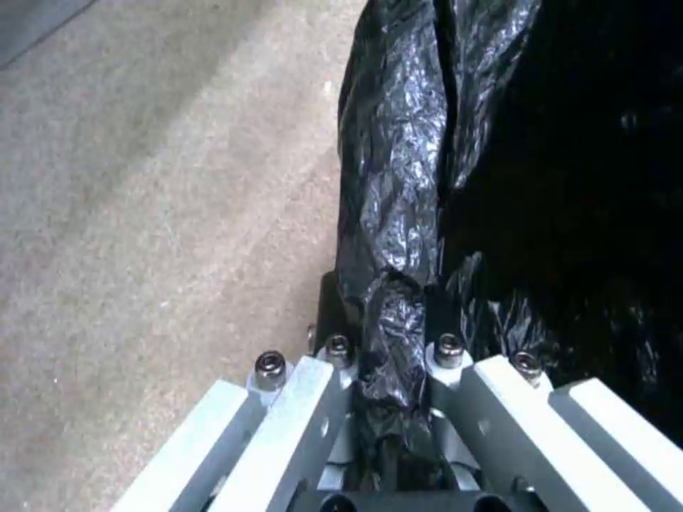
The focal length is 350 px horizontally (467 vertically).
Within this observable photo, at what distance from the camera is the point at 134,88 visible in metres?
0.351

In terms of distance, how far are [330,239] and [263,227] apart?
0.213 feet

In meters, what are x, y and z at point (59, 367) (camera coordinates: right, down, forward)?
(-0.245, 0.070, 0.301)

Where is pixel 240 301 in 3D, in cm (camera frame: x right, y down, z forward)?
(-9.3, 2.9, 32.2)

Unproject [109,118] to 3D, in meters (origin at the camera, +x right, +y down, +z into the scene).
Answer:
(-0.230, -0.105, 0.343)

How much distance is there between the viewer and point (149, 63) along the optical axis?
35.6cm

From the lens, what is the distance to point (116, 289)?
31.6 centimetres

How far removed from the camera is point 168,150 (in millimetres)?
343

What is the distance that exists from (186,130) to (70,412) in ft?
0.705

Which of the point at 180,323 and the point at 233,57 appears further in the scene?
the point at 233,57

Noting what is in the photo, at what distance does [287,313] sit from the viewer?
321 mm

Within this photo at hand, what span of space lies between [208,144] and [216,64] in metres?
0.069

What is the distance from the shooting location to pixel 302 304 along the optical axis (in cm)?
32.3

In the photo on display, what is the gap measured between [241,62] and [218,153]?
8.1 centimetres

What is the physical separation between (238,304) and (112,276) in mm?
116

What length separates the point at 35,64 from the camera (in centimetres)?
34.5

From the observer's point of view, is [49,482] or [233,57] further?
[233,57]

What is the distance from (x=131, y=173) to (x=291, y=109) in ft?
0.534

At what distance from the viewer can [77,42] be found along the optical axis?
0.353m

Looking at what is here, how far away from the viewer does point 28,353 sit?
0.301m

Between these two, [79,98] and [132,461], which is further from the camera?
[79,98]
